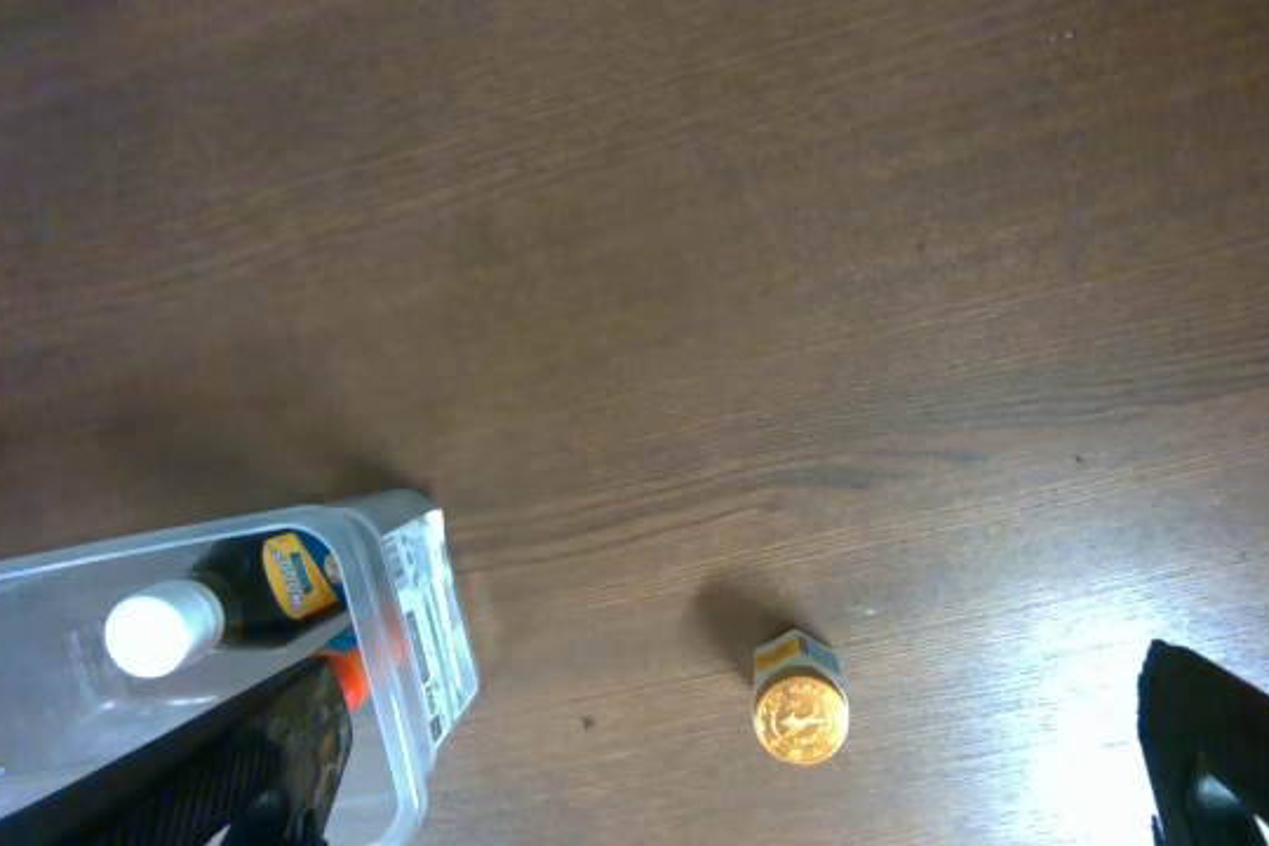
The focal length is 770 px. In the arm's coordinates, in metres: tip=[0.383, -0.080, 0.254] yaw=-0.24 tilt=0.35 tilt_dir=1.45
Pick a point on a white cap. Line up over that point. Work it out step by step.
White cap: pixel (163, 630)
Where the gripper would land: (740, 453)
Error right in the picture: about -0.194 m
Error up in the picture: about -0.050 m
Picture right, in the arm's axes = (cos(yaw), sin(yaw)) = (cos(-0.24), sin(-0.24)) = (0.971, -0.238)
Picture up, in the arm's axes = (-sin(yaw), cos(yaw)) = (0.238, 0.971)
Move = error right * picture right + error up * picture up = -0.194 * (0.971, -0.238) + (-0.050) * (0.238, 0.971) = (-0.200, -0.002) m
Target = tip + move = (0.383, -0.080) + (-0.200, -0.002) = (0.183, -0.082) m
Distance to move = sqrt((-0.200)^2 + (-0.002)^2) = 0.200 m
Lined up before moving (within 0.02 m)? 0.200 >= 0.02, so no
